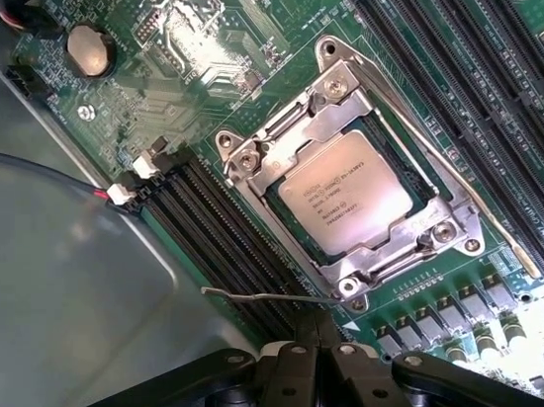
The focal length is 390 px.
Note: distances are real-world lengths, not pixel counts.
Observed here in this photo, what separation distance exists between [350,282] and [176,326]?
8.3 cm

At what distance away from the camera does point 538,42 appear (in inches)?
4.87

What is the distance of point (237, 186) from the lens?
0.171 metres

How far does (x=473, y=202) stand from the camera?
0.481ft

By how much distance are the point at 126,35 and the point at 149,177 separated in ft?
0.199

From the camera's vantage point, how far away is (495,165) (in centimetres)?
13.9

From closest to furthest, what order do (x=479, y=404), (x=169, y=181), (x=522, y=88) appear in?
1. (x=479, y=404)
2. (x=522, y=88)
3. (x=169, y=181)

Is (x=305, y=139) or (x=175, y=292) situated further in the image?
(x=175, y=292)

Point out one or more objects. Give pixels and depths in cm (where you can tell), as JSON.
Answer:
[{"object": "cpu", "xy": [345, 204], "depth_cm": 15.5}, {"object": "thin wire lever", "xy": [263, 295]}, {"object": "board", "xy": [165, 66], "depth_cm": 16.8}]

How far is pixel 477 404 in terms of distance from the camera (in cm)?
8.2

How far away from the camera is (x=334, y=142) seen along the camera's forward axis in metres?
0.149

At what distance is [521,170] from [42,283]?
0.180 meters

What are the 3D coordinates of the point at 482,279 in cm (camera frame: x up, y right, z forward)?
(-3.1, 8.7, 15.7)

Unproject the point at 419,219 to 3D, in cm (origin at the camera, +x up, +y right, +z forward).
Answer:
(-0.6, 5.7, 14.9)

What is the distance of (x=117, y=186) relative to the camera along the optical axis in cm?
17.3

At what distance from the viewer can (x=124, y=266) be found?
0.177 m

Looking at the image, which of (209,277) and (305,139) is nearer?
(305,139)

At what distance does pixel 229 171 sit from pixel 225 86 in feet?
0.116
